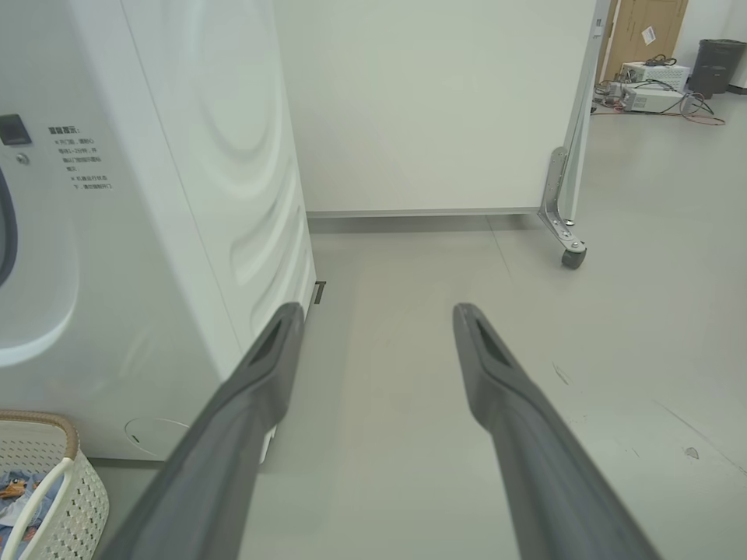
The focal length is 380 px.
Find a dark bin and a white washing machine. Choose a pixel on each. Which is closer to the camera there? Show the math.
Dark bin: at (721, 51), depth: about 200.1 cm
White washing machine: at (88, 247), depth: about 30.4 cm
Compare the depths: 30.4 < 200.1
Closer: white washing machine
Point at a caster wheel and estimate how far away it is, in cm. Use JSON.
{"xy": [572, 259], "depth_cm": 83.4}
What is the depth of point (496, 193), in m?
0.921
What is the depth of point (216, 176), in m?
0.384
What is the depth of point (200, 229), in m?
0.352
